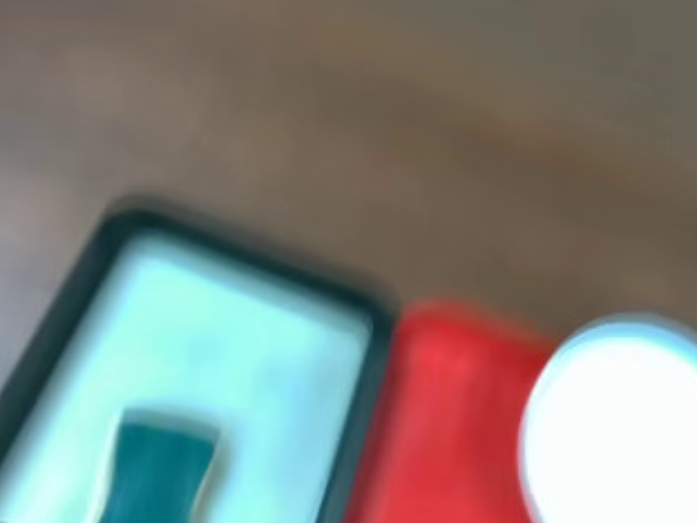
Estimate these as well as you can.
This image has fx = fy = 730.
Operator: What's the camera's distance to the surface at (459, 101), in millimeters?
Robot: Close to 633 millimeters.
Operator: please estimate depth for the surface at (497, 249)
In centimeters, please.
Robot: Estimated at 55.7 centimeters.
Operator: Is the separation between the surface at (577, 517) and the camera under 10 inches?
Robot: No
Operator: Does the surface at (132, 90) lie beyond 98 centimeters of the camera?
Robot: No
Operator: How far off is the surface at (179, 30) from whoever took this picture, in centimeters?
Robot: Looks like 59.3 centimeters.
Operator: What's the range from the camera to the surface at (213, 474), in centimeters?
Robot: About 41.0 centimeters from the camera.
